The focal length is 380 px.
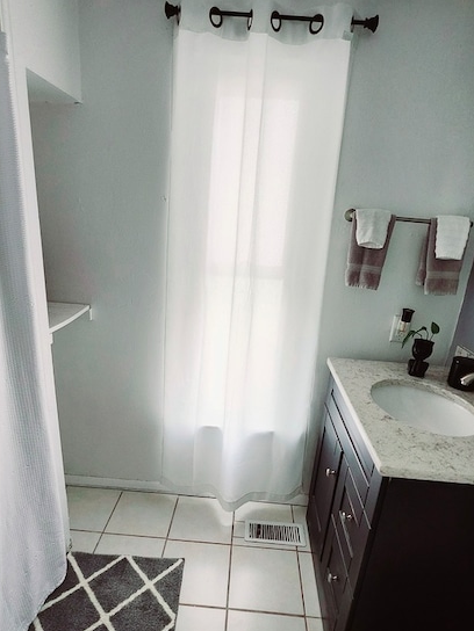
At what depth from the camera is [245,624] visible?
1.43 m

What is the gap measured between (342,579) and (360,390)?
0.67 meters

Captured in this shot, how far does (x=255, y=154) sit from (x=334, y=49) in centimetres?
49

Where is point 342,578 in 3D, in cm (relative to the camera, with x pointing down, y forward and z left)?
(92, 127, -36)

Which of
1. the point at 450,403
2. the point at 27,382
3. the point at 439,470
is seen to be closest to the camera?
the point at 439,470

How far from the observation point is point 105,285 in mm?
1875

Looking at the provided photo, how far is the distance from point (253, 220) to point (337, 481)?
44.9 inches

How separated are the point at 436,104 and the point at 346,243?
644mm

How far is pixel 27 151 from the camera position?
4.33 ft

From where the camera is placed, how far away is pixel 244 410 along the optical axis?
187cm

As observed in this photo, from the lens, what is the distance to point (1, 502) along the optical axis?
1.11 metres

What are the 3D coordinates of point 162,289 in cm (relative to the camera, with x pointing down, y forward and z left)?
(-12, 187, 37)

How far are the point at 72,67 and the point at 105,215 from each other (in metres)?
0.58

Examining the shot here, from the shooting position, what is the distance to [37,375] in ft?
4.09

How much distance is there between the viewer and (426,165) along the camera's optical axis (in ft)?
5.77

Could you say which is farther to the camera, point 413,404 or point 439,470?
point 413,404

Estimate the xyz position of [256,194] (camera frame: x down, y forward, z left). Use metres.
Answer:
(-0.51, 1.69, -0.08)

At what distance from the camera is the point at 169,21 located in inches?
65.6

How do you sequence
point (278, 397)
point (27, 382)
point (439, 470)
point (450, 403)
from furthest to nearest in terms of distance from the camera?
point (278, 397) > point (450, 403) > point (27, 382) > point (439, 470)

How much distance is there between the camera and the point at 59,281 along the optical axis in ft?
6.15

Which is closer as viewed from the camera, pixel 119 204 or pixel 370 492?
pixel 370 492

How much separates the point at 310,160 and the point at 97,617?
204cm
